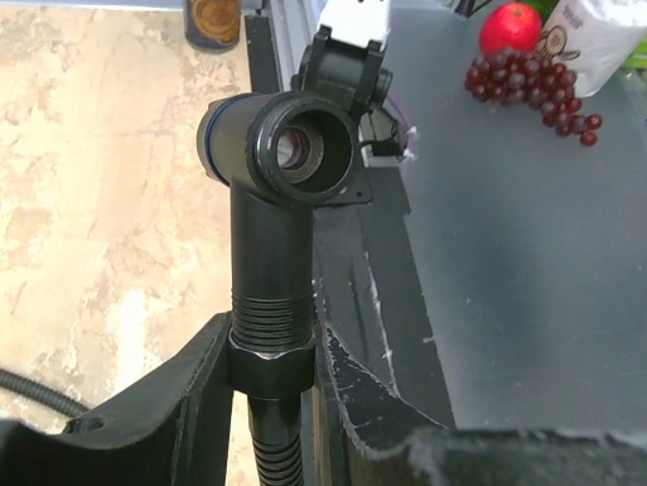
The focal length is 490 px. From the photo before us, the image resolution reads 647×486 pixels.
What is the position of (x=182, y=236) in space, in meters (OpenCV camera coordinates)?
(-0.144, -0.006, 0.495)

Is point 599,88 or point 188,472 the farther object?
point 599,88

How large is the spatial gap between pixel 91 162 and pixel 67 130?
0.055 meters

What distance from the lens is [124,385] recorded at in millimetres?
412

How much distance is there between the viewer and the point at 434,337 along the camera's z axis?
18.89 inches

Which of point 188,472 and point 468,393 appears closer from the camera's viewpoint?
point 188,472

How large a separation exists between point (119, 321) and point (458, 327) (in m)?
0.324

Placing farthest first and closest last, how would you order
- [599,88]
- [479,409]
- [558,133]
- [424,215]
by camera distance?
[599,88] → [558,133] → [424,215] → [479,409]

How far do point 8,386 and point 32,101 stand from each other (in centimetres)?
33.2

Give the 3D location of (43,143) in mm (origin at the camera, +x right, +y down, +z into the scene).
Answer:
(-307, -109, 521)

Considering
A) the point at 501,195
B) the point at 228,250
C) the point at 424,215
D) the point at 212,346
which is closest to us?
the point at 212,346

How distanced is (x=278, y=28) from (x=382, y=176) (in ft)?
0.926

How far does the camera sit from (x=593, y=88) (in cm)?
69.6

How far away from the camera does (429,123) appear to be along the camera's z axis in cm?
62.9

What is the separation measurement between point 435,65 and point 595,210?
284mm

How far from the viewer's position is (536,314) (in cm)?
51.4

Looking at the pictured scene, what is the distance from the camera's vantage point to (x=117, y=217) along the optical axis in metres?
0.492

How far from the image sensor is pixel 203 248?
49.3 cm

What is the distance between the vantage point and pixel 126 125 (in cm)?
55.4

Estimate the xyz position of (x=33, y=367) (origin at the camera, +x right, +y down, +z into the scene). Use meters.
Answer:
(-0.248, 0.107, 0.405)

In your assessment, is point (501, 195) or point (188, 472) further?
point (501, 195)

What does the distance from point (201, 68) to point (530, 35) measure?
437mm

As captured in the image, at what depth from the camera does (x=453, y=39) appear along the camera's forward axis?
28.65 inches
